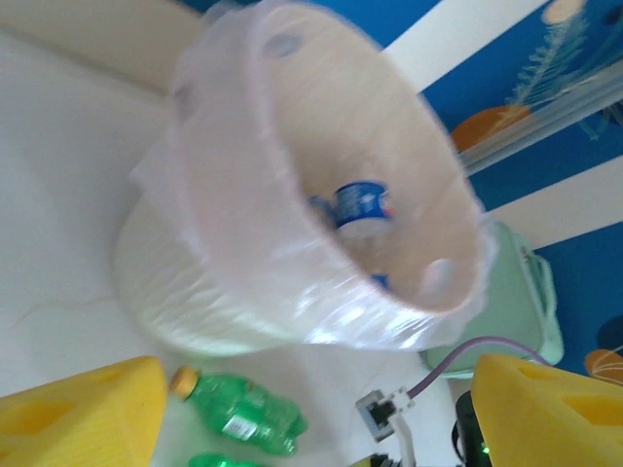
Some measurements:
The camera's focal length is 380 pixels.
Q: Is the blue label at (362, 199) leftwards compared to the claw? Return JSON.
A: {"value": false}
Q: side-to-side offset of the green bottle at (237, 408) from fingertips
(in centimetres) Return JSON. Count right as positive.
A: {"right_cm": -7.9}
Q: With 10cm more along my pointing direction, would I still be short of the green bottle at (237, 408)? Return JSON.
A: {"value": true}
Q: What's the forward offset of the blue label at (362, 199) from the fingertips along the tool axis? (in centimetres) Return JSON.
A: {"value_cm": 28.9}
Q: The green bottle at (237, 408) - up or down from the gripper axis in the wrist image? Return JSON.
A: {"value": "down"}
